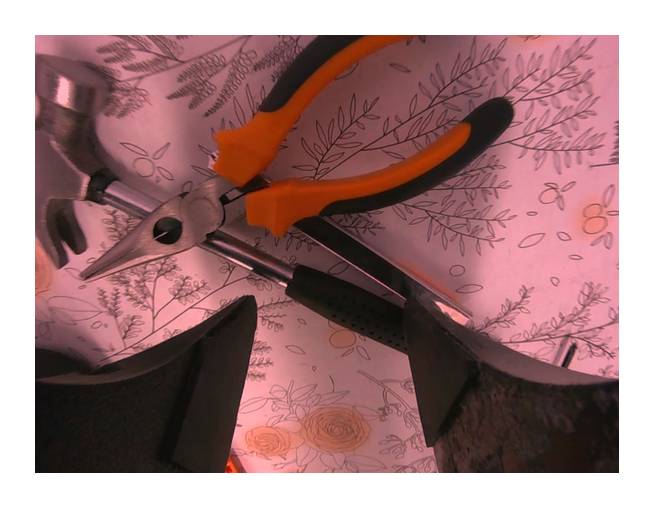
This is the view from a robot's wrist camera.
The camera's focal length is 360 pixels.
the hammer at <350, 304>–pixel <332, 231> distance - 0.031 metres
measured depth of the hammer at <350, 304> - 0.146 metres
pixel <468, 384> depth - 0.078 metres
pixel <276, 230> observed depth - 0.124 metres
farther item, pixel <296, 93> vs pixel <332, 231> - pixel <332, 231>
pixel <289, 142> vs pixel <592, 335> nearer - pixel <289, 142>
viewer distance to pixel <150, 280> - 0.162 metres
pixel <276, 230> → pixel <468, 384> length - 0.077 metres
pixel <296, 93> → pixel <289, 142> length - 0.025 metres
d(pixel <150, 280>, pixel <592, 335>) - 0.207 metres
